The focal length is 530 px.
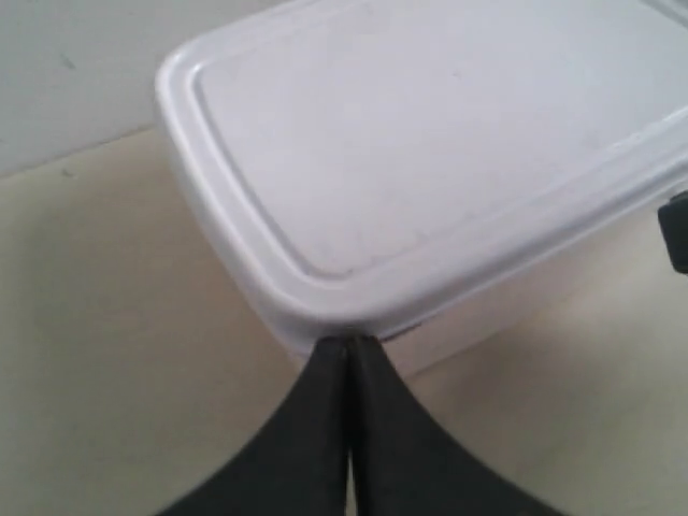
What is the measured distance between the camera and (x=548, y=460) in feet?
0.533

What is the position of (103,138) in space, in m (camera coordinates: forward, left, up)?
(0.254, 0.113, 0.046)

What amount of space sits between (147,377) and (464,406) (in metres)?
0.108

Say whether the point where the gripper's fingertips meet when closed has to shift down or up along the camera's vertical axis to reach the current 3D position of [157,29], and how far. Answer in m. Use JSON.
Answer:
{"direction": "up", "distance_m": 0.118}

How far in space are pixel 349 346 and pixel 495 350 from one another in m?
0.093

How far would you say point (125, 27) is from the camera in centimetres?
22.0

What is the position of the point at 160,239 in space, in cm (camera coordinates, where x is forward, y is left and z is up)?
(22.0, 7.5, -0.2)

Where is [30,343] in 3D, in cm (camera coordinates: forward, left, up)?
(19.4, 11.3, -4.0)

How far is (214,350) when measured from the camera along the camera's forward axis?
0.189 m

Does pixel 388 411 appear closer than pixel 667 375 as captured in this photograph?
Yes

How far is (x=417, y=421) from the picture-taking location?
0.266 ft

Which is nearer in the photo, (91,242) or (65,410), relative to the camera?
(65,410)

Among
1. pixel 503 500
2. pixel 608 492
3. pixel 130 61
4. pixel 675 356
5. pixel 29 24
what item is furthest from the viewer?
pixel 130 61

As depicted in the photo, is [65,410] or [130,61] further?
[130,61]

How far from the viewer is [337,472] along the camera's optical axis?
2.70 inches

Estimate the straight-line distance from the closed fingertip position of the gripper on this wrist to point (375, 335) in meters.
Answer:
0.011

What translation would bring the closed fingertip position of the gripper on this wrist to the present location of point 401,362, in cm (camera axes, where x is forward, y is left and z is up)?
(5.7, -1.8, -1.1)

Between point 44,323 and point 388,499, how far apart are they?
180 mm

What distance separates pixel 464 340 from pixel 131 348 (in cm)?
11.8

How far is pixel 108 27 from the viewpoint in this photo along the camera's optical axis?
217mm

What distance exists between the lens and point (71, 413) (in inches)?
7.02

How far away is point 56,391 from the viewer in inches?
7.20

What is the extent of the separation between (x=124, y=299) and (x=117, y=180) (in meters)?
0.065

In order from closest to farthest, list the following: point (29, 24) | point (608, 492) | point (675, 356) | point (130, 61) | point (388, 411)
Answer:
1. point (388, 411)
2. point (608, 492)
3. point (675, 356)
4. point (29, 24)
5. point (130, 61)

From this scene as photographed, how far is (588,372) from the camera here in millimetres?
178

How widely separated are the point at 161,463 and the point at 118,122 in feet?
0.518

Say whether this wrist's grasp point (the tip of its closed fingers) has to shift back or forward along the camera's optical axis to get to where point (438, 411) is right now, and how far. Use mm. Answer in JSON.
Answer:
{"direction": "forward", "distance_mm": 53}
